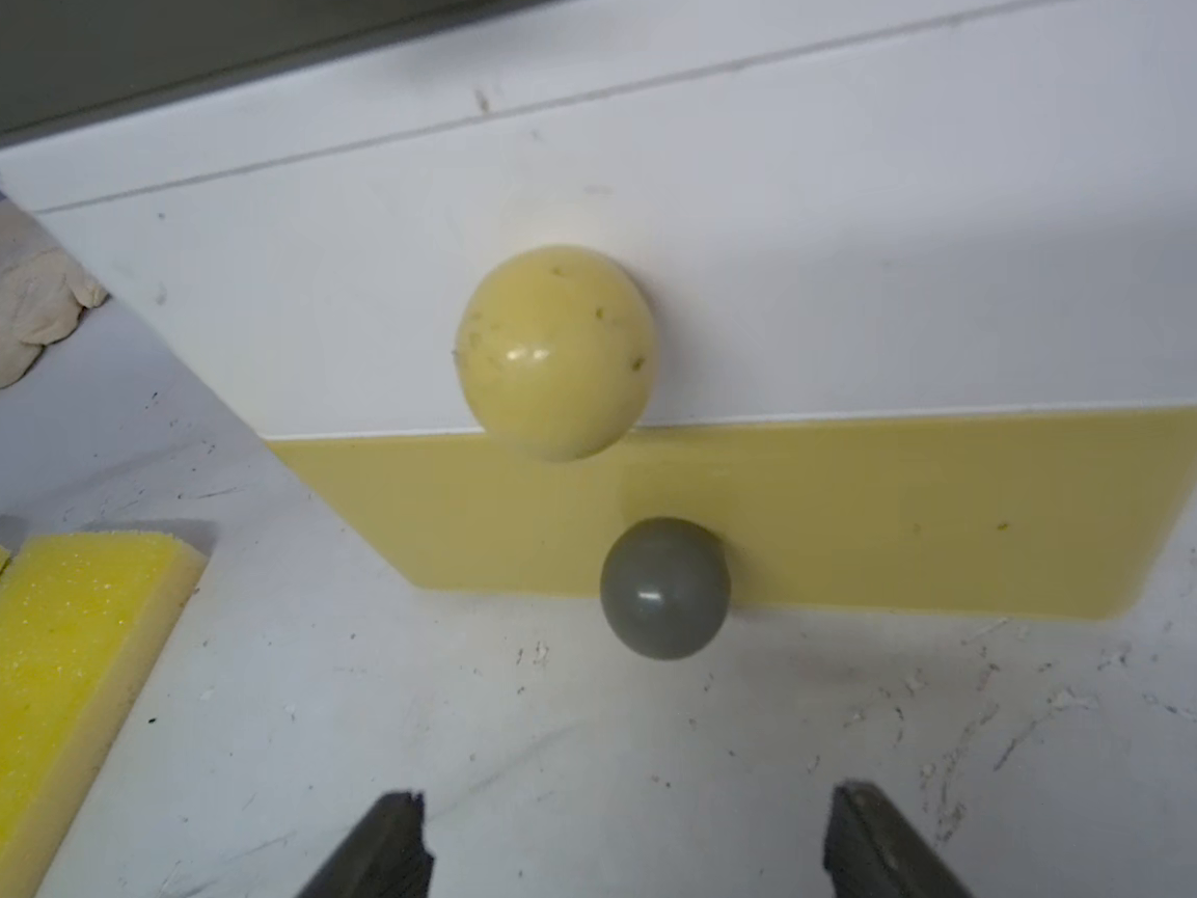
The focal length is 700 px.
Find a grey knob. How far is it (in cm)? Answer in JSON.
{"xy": [663, 586], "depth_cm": 14.3}
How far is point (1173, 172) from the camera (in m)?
0.080
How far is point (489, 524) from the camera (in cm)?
16.6
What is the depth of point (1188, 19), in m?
0.069
